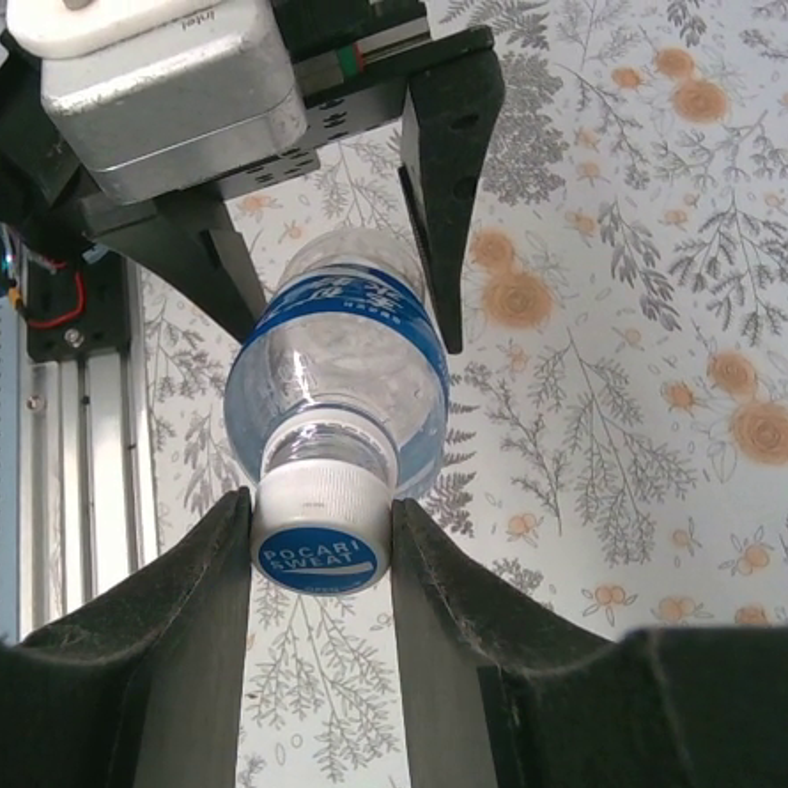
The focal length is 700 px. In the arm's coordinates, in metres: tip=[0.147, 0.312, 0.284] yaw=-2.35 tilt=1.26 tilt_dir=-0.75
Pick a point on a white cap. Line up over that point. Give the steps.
White cap: pixel (323, 533)
Where the gripper would land: (322, 511)
Error right in the image ≈ 0.001 m
Error up in the image ≈ -0.007 m
Image right, in the arm's axes = (cos(yaw), sin(yaw)) = (cos(-2.35), sin(-2.35)) = (-0.703, -0.711)
Image up, in the arm's axes = (-sin(yaw), cos(yaw)) = (0.711, -0.703)
Move = error right × image right + error up × image up = 0.001 × (-0.703, -0.711) + (-0.007) × (0.711, -0.703) = (-0.006, 0.004) m
Goal = tip + move = (0.147, 0.312) + (-0.006, 0.004) = (0.141, 0.316) m
Distance to move = √((-0.006)² + 0.004²) = 0.007 m
Already lined up (within 0.02 m)? 0.007 < 0.02, so yes
